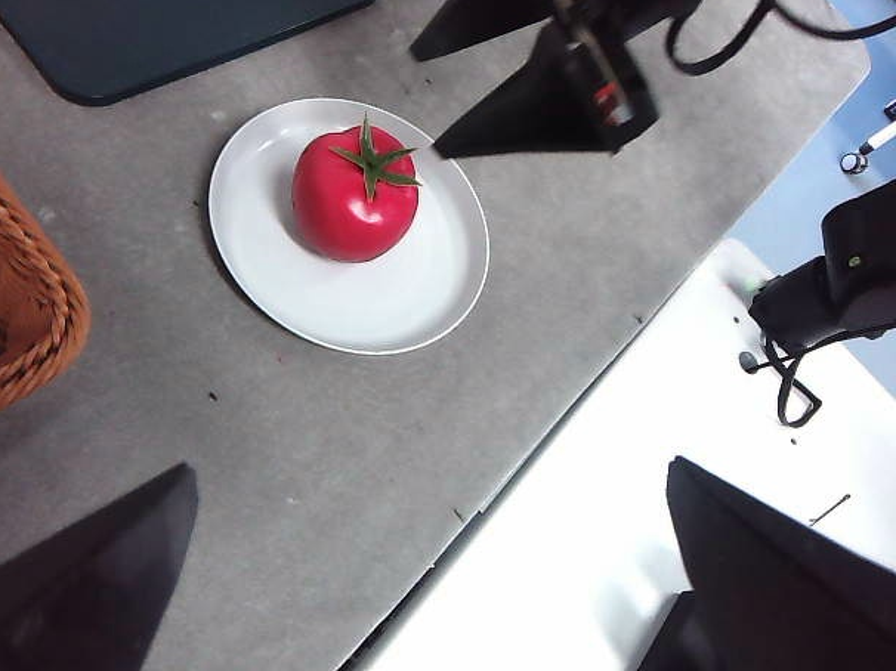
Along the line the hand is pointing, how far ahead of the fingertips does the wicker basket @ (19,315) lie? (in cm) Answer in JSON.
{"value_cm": 19.5}

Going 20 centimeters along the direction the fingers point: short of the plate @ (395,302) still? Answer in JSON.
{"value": true}

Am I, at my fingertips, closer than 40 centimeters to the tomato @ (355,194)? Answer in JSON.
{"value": true}

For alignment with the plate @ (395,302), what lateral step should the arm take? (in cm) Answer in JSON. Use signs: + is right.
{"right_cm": -2.6}

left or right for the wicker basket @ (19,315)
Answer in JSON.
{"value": "left"}

